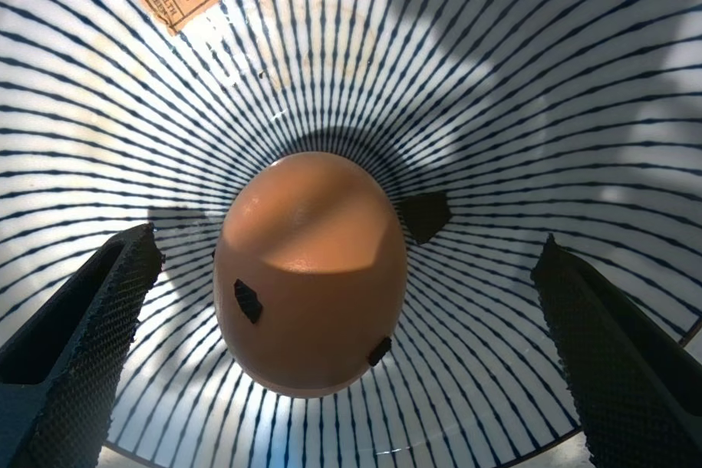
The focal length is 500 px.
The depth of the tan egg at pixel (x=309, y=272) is 98 millimeters.
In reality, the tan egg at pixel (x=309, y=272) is 42 millimeters wide.
